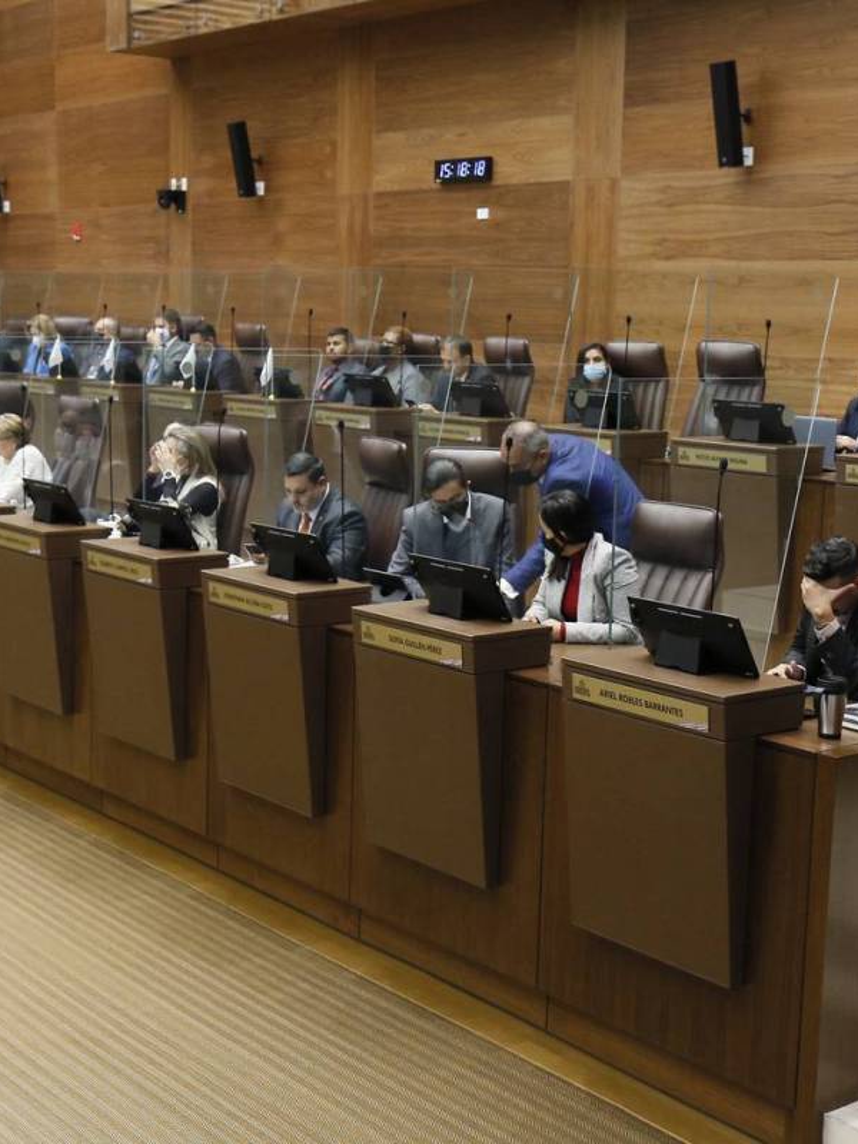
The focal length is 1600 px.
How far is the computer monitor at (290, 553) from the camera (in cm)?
390.0
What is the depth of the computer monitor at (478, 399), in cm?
695.7
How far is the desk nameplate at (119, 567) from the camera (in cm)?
430.5
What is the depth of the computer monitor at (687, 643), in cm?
289.1
